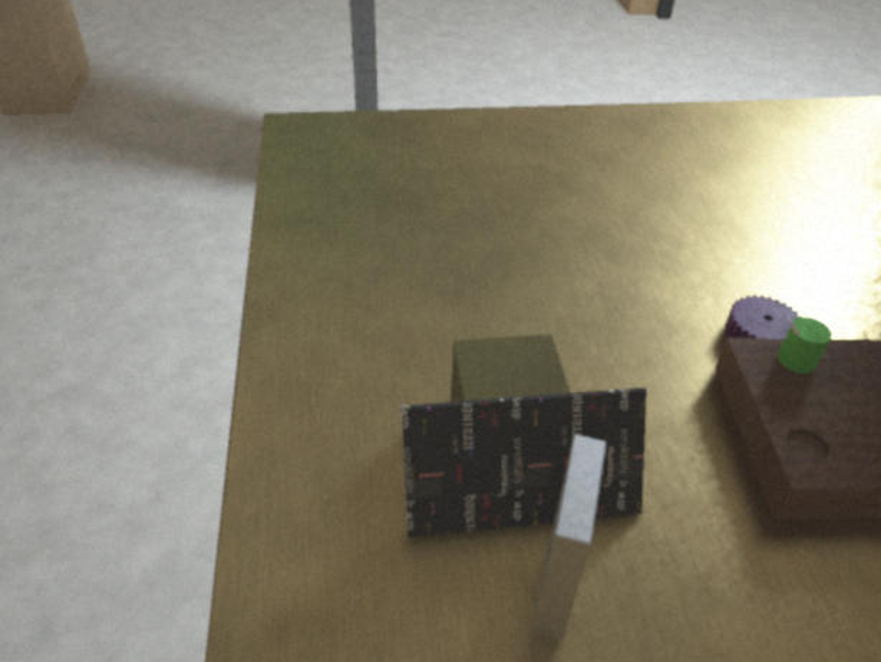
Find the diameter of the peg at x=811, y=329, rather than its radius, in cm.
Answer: 2.5
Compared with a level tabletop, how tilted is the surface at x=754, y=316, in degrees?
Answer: 0
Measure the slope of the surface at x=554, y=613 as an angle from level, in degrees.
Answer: 90
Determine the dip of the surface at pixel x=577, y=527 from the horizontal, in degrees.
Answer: 0
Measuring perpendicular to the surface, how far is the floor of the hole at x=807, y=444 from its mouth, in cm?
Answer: 0.4
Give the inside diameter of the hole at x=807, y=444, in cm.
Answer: 2.4
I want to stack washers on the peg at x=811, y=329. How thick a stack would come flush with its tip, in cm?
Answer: 2.7
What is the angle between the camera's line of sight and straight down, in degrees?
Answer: 47
